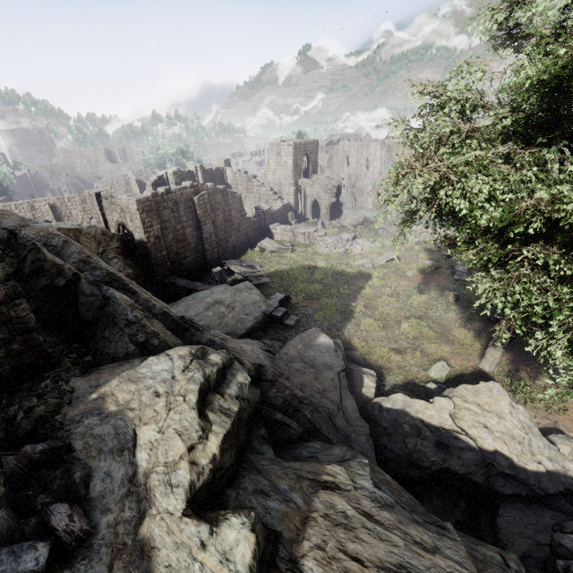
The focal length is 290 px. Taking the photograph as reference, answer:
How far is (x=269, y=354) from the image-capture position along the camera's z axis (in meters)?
12.6

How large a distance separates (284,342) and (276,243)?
1555 cm

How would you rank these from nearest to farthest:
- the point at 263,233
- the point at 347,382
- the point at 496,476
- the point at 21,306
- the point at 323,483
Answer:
the point at 323,483, the point at 21,306, the point at 496,476, the point at 347,382, the point at 263,233

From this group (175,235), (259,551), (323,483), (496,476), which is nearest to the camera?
(259,551)

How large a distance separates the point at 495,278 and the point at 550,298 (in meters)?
1.14

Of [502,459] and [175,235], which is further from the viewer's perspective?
[175,235]

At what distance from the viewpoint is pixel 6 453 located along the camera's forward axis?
3.56 m

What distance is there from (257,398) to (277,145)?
37.6m

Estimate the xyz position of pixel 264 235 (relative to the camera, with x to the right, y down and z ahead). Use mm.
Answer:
(-2507, -5782, 32750)

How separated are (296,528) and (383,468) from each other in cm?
634

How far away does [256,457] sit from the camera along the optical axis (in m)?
5.18

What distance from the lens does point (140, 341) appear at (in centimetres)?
629

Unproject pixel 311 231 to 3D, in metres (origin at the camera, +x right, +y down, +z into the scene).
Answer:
(2.55, -5.70, 29.67)

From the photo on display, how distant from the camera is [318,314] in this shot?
17422 millimetres

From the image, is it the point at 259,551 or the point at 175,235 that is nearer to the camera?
the point at 259,551

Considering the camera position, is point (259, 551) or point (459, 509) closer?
point (259, 551)

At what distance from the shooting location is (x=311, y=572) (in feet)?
10.6

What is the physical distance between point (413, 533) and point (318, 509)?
1.26 metres

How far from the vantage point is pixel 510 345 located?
13.8 meters

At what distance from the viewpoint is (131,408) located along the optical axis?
470 cm

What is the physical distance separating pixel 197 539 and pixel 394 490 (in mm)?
3469

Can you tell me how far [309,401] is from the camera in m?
7.87

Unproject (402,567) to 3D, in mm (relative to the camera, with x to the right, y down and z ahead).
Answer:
(1344, 3253, 3320)
